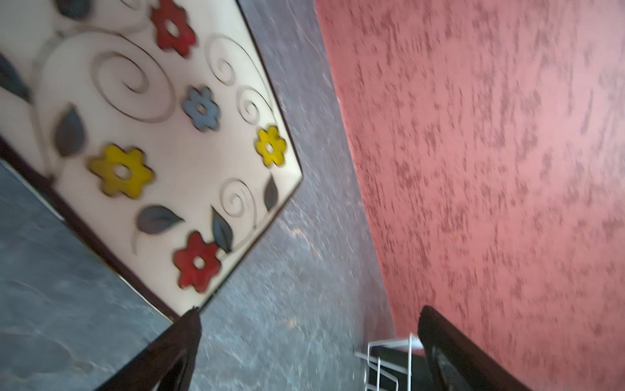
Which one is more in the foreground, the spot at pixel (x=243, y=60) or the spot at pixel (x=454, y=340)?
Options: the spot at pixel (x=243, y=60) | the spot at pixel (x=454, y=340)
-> the spot at pixel (x=454, y=340)
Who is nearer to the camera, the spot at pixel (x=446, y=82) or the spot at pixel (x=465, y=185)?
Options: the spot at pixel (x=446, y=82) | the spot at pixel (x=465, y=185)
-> the spot at pixel (x=446, y=82)
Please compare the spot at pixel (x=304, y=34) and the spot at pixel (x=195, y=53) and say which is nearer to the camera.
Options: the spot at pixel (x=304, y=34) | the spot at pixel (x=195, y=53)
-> the spot at pixel (x=195, y=53)
